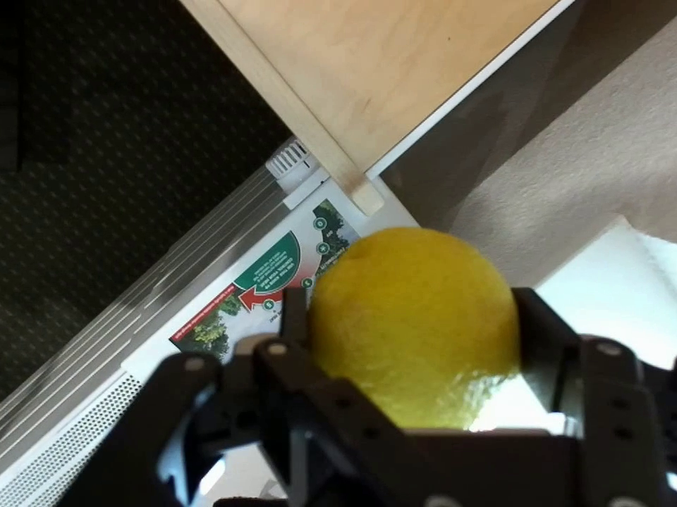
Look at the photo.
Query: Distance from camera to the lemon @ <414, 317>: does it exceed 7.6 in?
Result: nope
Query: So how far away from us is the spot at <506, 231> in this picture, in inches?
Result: 17.7 in
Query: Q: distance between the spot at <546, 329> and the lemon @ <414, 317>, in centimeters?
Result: 3.5 cm
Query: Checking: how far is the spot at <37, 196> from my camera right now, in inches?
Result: 39.2 in
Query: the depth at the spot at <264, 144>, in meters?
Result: 1.002 m
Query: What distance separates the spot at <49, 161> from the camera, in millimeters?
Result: 981 mm
